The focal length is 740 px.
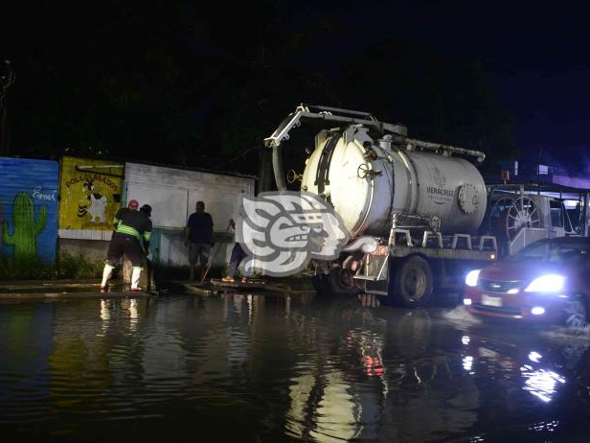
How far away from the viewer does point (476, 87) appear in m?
31.7

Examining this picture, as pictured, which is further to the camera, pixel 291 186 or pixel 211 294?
pixel 291 186

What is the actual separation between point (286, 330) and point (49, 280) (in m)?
7.65

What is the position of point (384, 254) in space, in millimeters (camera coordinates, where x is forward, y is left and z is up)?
(14534, -1760, -649)

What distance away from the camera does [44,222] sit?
57.2ft

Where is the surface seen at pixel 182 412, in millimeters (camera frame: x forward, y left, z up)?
(5777, 877, -1490)

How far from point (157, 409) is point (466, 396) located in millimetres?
2770

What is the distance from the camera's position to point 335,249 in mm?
15301

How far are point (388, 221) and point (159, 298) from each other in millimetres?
4882

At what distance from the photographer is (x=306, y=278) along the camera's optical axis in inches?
771

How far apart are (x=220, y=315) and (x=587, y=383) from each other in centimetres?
617

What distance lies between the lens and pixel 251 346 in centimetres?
903

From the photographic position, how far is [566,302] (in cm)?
1116

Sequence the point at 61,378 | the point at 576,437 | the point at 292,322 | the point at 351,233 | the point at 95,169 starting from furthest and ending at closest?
the point at 95,169
the point at 351,233
the point at 292,322
the point at 61,378
the point at 576,437

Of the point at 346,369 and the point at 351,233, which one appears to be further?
the point at 351,233

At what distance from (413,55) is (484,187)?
1353cm

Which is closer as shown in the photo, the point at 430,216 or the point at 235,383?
the point at 235,383

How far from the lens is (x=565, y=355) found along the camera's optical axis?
361 inches

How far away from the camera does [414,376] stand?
7.53 meters

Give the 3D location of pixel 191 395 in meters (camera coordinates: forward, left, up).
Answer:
(6.37, 0.89, -1.49)

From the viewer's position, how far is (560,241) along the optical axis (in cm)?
1281

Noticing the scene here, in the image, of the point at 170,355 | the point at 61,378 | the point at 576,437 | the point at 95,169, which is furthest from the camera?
the point at 95,169

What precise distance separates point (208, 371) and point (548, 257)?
7462 millimetres
